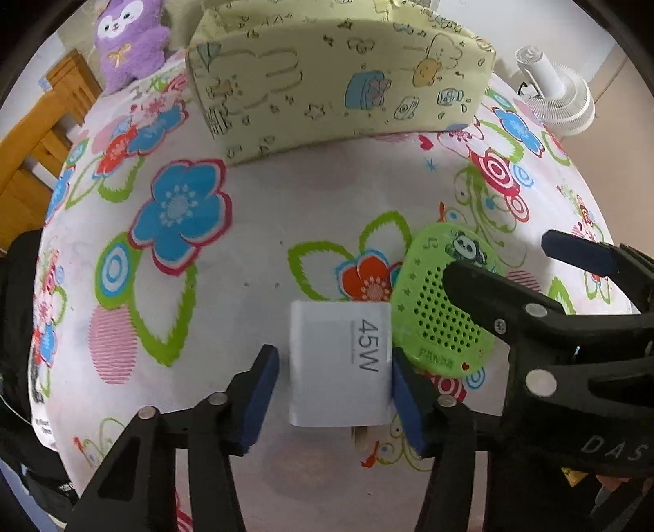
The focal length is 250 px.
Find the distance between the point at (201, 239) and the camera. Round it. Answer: The depth is 14 centimeters.
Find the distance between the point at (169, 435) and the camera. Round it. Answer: The depth is 6 centimeters.
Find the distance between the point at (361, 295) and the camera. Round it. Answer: The depth is 14 centimeters.
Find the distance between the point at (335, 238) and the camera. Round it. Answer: The depth is 14 centimeters.
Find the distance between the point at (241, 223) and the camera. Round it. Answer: The depth is 14 centimeters.
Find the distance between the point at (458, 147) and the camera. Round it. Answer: The depth is 17 centimeters.
